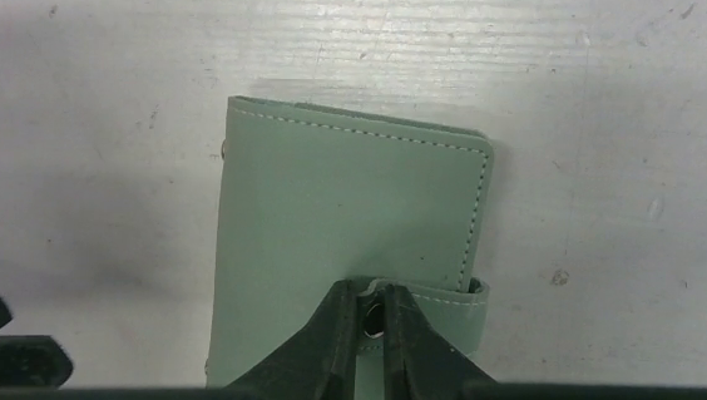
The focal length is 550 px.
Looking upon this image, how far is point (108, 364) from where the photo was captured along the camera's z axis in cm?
20.2

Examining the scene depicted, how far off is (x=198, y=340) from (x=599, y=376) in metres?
0.133

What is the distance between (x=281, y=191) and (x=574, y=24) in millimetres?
90

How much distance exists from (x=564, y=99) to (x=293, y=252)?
0.086 meters

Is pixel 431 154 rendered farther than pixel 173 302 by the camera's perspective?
No

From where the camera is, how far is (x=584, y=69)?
5.70 inches

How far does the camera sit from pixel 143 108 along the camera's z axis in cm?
17.9

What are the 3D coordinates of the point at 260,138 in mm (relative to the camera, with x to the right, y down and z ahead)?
(-25, -16, 148)

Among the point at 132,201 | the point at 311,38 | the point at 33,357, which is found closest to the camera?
the point at 33,357

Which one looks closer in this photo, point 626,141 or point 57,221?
point 626,141

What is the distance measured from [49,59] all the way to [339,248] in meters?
0.117

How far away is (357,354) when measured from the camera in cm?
15.4

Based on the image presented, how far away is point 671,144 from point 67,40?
18.6 cm

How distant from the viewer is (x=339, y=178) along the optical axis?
0.147m

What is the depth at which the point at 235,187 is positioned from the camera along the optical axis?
156 mm

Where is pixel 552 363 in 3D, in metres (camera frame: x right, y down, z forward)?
(0.061, 0.050, 0.161)

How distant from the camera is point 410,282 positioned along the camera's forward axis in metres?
0.149

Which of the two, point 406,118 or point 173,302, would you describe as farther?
point 173,302

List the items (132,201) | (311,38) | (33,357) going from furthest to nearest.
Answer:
(132,201)
(311,38)
(33,357)

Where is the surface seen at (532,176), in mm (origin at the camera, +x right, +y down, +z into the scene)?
(51, -7, 153)

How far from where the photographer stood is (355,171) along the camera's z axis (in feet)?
0.476

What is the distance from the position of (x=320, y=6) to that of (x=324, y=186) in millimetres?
53

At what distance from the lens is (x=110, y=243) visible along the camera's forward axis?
0.630 feet
